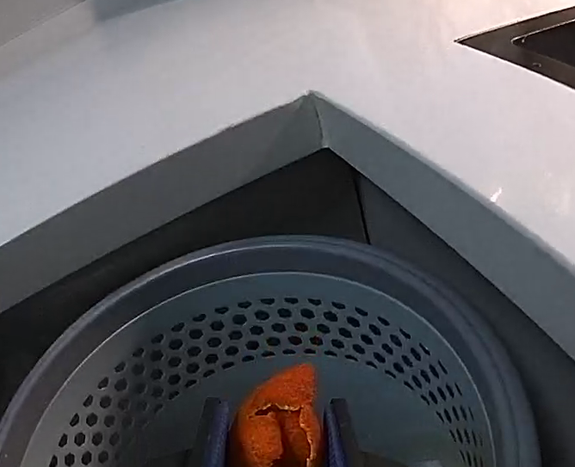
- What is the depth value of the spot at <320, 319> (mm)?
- The spot at <320, 319> has a depth from the camera of 311 mm.
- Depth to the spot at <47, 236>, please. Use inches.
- The distance between the lens and the spot at <47, 236> is 10.3 in.
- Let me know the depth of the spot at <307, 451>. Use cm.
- Along the camera's viewing axis, the spot at <307, 451> is 10.6 cm out.
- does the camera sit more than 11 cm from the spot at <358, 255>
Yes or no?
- yes
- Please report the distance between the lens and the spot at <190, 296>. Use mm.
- The spot at <190, 296> is at a depth of 309 mm.
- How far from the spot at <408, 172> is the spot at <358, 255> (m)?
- A string stretched from the spot at <358, 255> to the spot at <408, 172> would measure 0.059 m.
